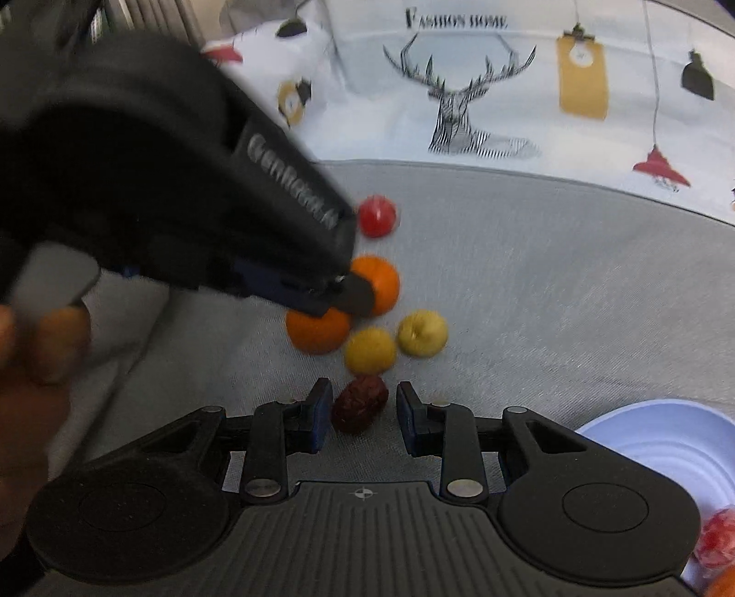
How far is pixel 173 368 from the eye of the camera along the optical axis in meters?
0.224

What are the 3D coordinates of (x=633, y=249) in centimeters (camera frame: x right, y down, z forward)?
(21.3, -4.6, 20.8)

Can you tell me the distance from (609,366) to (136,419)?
1.034ft

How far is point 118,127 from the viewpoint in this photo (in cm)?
3.3

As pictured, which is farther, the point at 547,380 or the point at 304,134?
the point at 304,134

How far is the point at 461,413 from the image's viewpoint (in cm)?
9.2

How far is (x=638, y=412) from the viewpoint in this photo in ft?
0.392

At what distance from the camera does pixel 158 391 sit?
213 mm

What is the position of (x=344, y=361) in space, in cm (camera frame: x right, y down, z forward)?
(-1.1, 3.0, 19.5)

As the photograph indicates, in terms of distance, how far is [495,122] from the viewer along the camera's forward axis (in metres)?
0.341

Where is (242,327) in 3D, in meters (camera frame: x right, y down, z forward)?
(-0.087, 0.014, 0.236)

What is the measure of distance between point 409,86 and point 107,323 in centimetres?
43.0

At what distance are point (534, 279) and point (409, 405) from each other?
0.151 m

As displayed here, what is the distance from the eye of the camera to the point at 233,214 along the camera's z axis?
5.9cm

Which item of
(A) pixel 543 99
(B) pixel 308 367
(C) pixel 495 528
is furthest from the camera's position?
(A) pixel 543 99

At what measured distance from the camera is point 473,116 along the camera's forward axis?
34.8cm

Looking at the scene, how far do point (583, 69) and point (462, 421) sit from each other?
0.430m

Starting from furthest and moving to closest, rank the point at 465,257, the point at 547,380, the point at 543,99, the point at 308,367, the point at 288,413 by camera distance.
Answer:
the point at 543,99
the point at 465,257
the point at 308,367
the point at 547,380
the point at 288,413

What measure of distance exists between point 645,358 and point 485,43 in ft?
1.280

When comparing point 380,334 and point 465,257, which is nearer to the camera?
point 380,334

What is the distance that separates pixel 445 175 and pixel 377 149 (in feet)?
0.329

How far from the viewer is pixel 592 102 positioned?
280 mm
